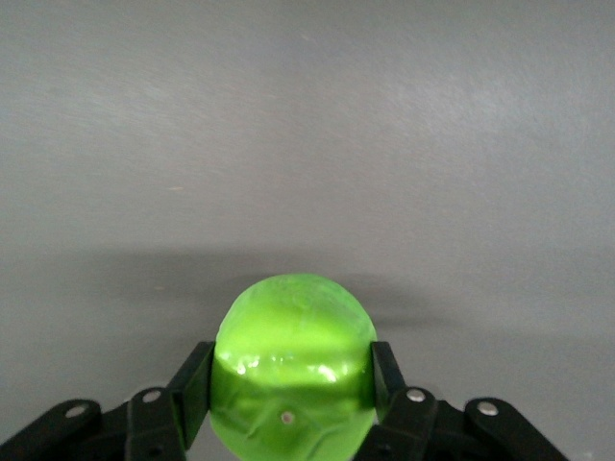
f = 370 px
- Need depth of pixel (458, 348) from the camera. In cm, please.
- around 22.4 centimetres
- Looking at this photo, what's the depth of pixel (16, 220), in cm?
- around 22.7 centimetres
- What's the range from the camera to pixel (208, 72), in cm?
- around 21.0 centimetres
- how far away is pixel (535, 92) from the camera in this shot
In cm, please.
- around 20.3 centimetres
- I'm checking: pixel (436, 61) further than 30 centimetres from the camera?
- no
